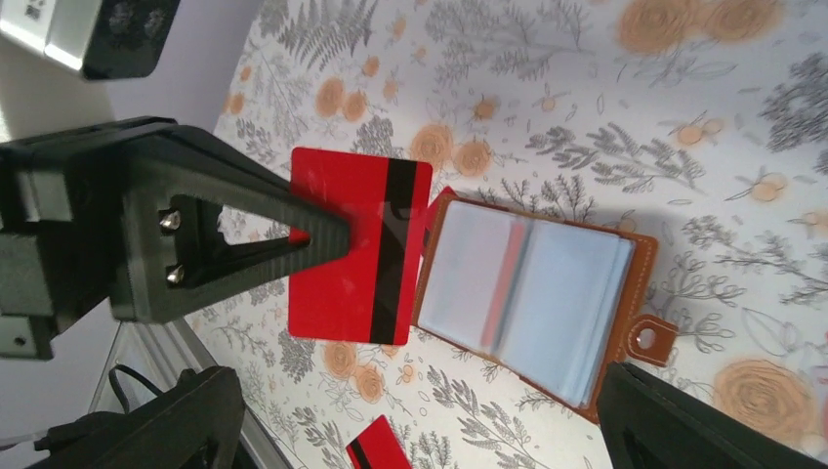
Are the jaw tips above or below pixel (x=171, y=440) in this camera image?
above
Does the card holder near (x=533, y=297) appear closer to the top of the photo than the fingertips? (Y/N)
Y
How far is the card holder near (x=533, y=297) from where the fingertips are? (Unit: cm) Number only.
18.1
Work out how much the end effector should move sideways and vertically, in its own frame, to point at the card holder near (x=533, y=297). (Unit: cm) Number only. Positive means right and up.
6.8, -7.4
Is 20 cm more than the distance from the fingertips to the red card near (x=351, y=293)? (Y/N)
Y
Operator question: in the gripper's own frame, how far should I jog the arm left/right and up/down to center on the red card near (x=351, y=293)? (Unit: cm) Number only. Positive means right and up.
-3.0, -2.4
